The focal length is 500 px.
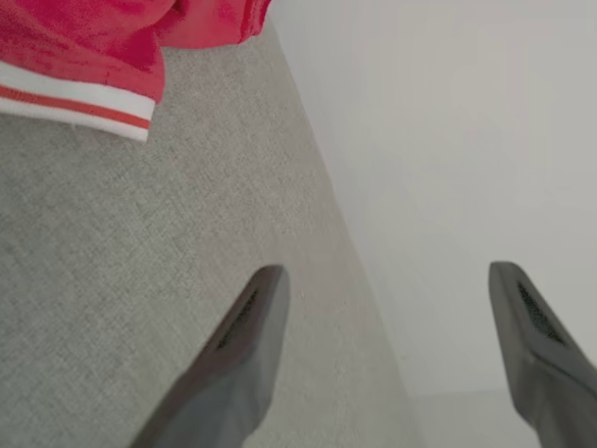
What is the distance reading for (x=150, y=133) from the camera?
8.55 inches

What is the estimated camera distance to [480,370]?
786 millimetres

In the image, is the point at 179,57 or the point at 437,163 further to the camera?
the point at 437,163

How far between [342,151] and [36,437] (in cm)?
47.2

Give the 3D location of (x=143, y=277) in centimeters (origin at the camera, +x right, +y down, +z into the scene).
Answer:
(-5.7, 2.0, 20.3)

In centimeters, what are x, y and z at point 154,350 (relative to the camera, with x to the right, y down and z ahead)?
(-5.2, 4.7, 20.2)

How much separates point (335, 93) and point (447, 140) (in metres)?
0.14

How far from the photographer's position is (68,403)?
0.559 feet

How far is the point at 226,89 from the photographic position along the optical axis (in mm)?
280

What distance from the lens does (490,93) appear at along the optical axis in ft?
1.66

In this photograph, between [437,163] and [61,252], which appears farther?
[437,163]

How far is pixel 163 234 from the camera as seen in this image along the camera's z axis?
0.22 m

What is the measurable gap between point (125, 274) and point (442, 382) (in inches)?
28.99

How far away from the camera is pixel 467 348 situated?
2.493 feet

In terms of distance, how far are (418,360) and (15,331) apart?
2.362ft

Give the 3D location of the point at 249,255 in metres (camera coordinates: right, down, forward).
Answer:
(-0.024, 0.016, 0.268)

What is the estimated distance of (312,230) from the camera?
35.8 centimetres

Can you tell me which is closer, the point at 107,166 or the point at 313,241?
the point at 107,166

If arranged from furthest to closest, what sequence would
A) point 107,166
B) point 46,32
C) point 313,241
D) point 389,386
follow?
1. point 389,386
2. point 313,241
3. point 107,166
4. point 46,32

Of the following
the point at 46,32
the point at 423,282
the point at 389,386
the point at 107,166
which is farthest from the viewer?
the point at 423,282

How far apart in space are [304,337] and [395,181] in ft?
1.09

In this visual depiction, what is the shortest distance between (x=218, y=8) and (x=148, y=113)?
0.08 metres

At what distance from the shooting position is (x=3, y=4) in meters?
0.13
